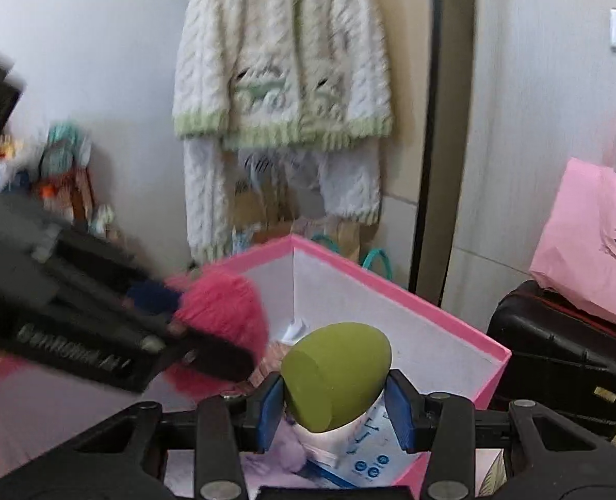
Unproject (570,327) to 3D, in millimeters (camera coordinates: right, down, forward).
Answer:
(487, 131, 585)

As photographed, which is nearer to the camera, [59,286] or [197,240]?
[59,286]

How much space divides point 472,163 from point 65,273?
0.872 m

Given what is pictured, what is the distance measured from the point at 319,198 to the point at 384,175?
30.4cm

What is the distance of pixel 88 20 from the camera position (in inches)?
39.21

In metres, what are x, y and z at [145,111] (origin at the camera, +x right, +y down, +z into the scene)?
(-0.598, -0.520, 1.265)

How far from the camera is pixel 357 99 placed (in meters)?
0.936

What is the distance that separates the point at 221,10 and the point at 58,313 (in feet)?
2.746

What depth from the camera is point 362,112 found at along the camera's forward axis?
0.942 m

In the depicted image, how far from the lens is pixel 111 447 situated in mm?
72

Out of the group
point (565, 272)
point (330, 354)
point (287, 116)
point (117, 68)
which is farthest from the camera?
point (117, 68)

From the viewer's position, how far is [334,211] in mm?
1187

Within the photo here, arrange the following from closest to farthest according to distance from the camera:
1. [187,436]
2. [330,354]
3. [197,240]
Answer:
1. [187,436]
2. [330,354]
3. [197,240]

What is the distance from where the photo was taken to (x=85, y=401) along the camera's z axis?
23.6cm

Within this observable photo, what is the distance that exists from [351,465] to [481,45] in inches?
33.57

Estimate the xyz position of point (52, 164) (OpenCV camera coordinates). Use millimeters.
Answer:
(-821, -299, 1024)

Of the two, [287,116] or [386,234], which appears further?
[386,234]

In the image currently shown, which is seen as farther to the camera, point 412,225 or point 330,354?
point 412,225

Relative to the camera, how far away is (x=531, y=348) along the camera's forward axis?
611mm

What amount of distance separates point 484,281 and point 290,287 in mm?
708

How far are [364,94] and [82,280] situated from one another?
92.9cm

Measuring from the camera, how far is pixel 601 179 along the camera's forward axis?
56.6cm

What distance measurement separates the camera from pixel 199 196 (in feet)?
3.035
